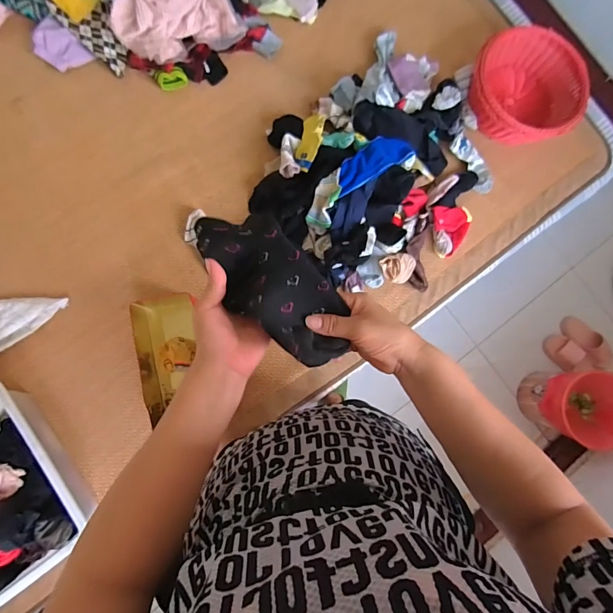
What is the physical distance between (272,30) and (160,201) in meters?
0.511

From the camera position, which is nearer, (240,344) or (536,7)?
(240,344)

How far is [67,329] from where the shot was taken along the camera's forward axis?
82.7cm

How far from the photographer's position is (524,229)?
2.979 feet

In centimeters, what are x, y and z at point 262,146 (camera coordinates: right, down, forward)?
(-10.8, -39.1, 89.6)

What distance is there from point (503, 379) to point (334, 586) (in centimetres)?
133.3

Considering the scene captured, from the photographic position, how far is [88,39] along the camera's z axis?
2.792 feet

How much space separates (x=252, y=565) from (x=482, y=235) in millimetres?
879

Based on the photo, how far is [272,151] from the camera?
897 millimetres

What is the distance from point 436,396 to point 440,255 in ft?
1.926

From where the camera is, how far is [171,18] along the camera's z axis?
842 millimetres

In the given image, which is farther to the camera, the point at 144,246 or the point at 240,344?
the point at 144,246

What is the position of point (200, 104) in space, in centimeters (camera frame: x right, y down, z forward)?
(-25.9, -49.5, 89.4)

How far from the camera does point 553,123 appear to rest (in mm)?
944

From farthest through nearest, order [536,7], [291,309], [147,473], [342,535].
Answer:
1. [536,7]
2. [291,309]
3. [147,473]
4. [342,535]

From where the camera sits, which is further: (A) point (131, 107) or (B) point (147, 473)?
(A) point (131, 107)

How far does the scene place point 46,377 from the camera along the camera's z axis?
0.801 meters

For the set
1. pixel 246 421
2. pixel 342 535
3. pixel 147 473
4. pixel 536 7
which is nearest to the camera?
pixel 342 535

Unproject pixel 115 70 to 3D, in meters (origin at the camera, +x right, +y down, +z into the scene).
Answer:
(-0.452, -0.561, 0.868)

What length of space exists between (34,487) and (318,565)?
70.6 centimetres

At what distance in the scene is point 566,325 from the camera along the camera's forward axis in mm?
1362

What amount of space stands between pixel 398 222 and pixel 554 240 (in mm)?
874

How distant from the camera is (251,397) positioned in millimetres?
826
